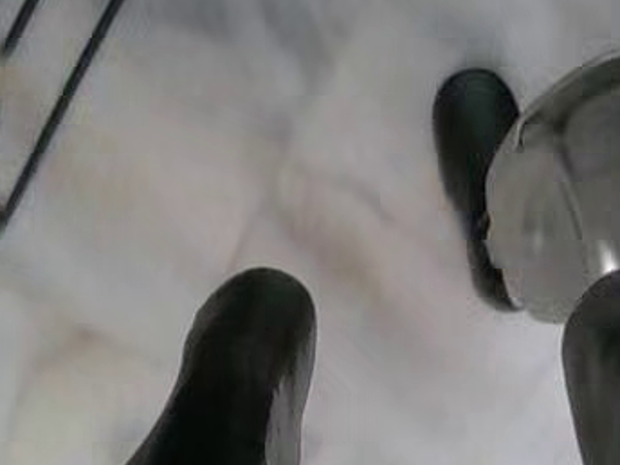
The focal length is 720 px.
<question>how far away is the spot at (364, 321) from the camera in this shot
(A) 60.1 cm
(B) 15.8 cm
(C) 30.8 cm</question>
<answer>A</answer>
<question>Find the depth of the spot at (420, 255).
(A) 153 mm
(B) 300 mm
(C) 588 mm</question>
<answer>C</answer>
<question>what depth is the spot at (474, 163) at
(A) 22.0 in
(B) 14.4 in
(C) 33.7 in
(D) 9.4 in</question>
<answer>A</answer>
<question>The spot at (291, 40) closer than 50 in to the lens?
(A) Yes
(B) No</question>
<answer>A</answer>
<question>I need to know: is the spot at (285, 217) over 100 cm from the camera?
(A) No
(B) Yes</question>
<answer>A</answer>
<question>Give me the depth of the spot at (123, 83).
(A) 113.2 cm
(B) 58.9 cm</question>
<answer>B</answer>
